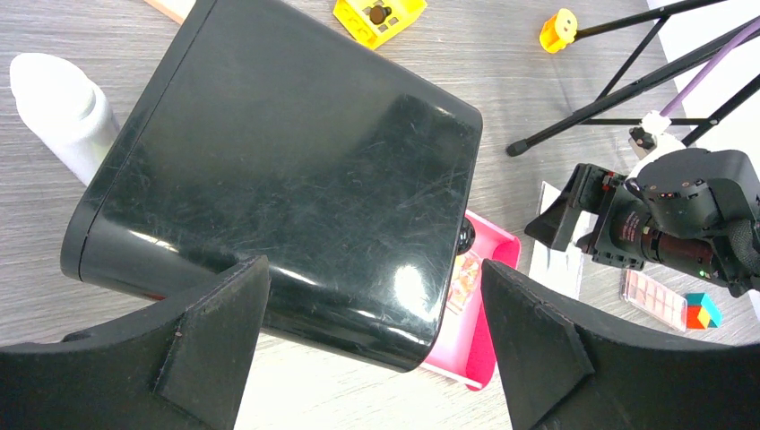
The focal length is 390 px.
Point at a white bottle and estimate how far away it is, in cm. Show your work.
Pixel: (62, 103)
Edges: (36, 135), (92, 82)
Apparent size = √((92 − 36)² + (135 − 82)²) = 77 px
Physical size ≈ 4.5 cm
Distance = focal length × physical size ÷ apparent size = 390 × 4.5 ÷ 77 = 22.8 cm
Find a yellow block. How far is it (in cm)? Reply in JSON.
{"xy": [362, 26], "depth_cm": 44.7}
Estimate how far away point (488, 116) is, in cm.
52.6
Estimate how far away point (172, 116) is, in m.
0.19
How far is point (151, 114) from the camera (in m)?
0.18
